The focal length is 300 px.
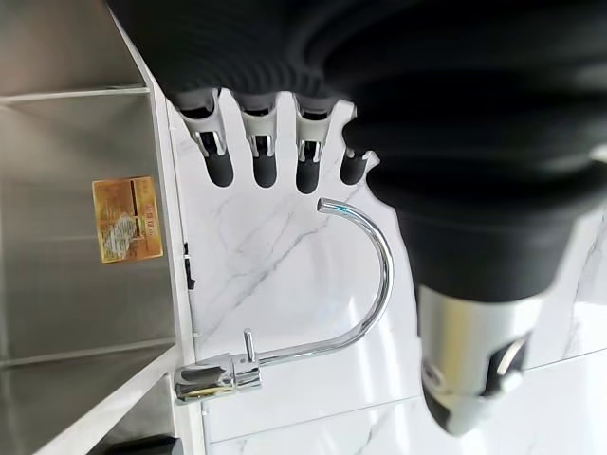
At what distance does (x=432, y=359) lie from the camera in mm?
66

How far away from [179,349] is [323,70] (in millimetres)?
396

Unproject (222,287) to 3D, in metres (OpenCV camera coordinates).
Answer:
(-0.140, 0.070, 0.493)

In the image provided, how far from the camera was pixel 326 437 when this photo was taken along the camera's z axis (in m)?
0.492

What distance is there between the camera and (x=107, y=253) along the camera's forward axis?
371mm

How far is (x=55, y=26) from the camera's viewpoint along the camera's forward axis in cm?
29.8

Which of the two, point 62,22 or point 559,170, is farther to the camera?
point 62,22

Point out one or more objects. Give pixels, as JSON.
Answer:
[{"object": "tap", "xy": [386, 275]}]

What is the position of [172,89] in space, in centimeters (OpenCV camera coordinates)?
(-3.7, -4.4, 8.2)

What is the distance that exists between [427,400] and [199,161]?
0.523 m

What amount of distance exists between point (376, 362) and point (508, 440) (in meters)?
0.292

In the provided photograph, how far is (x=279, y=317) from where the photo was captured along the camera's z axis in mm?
502

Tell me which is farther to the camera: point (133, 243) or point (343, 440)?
point (343, 440)

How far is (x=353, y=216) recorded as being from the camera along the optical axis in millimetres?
428

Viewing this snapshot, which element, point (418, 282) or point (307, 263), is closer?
point (418, 282)

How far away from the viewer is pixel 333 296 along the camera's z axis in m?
0.520

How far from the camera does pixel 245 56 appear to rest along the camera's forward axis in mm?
64

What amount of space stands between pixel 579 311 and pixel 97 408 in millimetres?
776
